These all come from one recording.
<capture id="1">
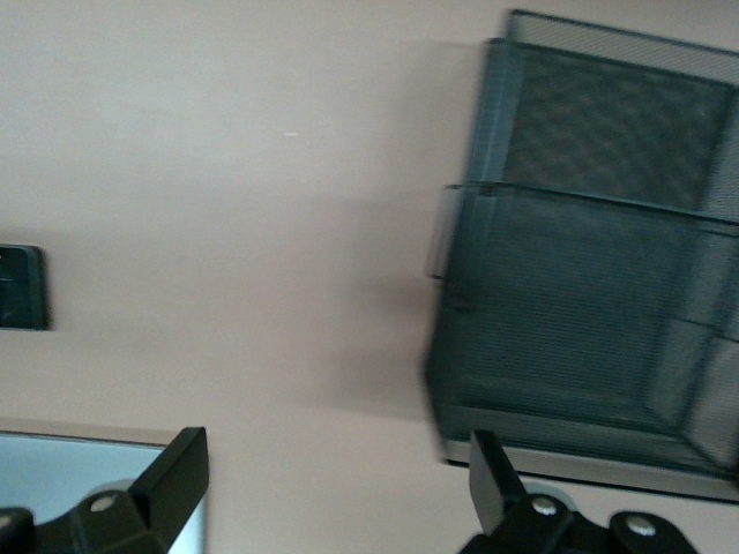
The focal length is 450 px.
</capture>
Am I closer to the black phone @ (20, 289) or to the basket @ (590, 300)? the basket
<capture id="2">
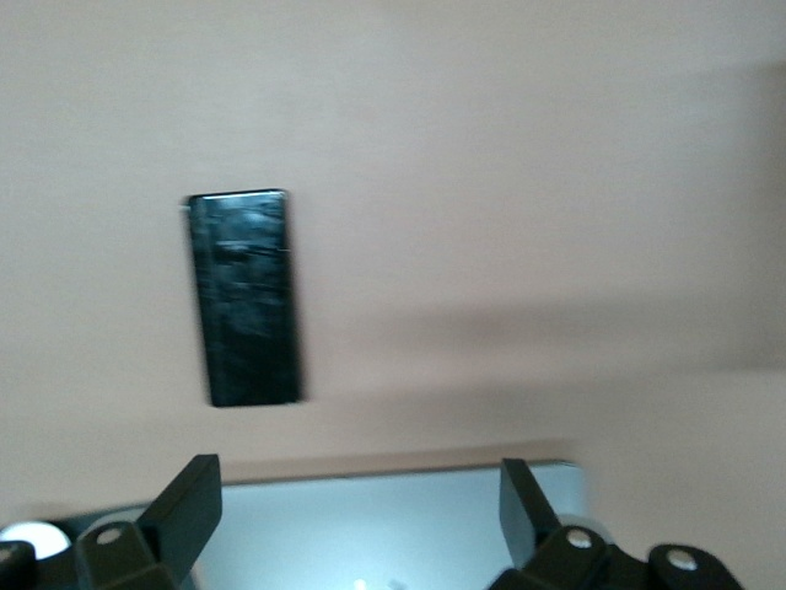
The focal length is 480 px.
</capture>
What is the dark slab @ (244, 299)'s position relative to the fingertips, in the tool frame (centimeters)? left: 10.1 centimeters, up: 3.6 centimeters and forward: 19.6 centimeters
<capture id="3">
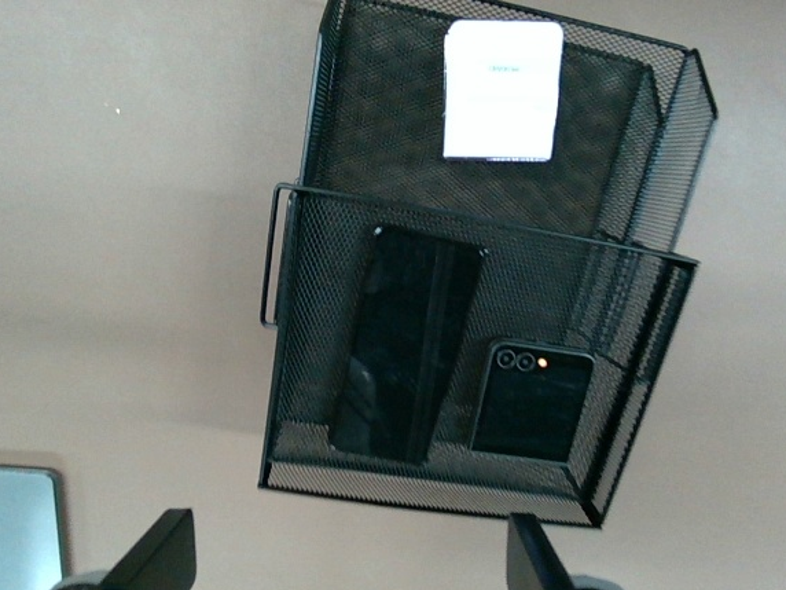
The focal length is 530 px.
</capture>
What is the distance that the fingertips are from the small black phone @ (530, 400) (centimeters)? 22.4 centimeters
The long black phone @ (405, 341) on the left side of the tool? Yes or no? no
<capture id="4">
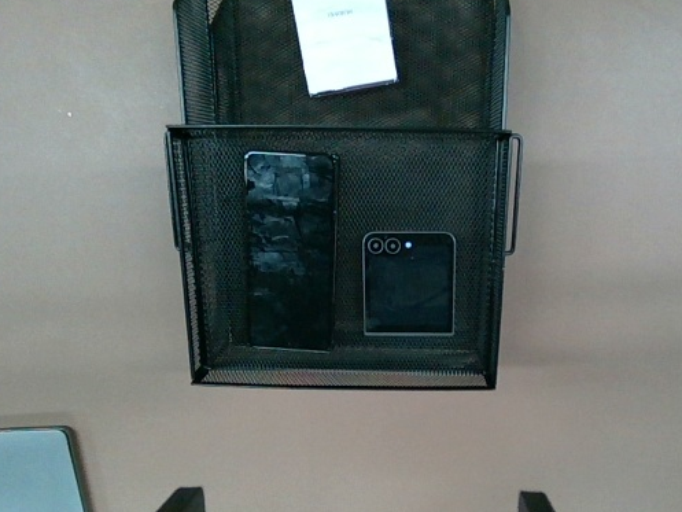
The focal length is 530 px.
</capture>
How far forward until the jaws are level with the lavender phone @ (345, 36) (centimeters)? 29.2 centimeters
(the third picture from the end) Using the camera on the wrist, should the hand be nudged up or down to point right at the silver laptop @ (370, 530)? down
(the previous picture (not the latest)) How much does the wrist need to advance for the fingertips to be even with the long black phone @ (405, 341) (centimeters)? 18.6 centimeters
